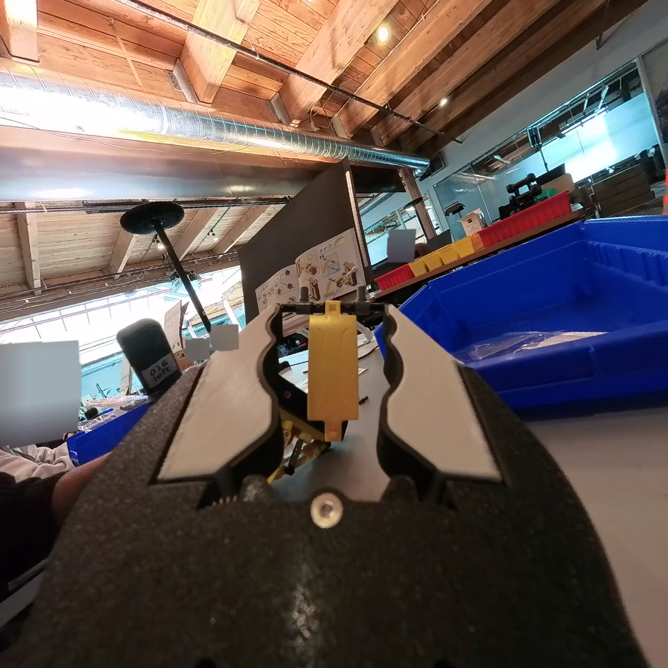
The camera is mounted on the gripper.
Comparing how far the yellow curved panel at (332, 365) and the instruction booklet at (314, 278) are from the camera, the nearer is the yellow curved panel.
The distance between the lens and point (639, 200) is 4.76 metres.
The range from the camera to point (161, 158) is 2.61 metres.
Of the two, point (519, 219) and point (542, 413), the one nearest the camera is point (542, 413).
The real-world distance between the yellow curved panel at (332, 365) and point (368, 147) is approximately 5.10 metres.
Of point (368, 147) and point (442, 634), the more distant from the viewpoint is point (368, 147).
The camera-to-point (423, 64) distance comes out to 3.55 metres.
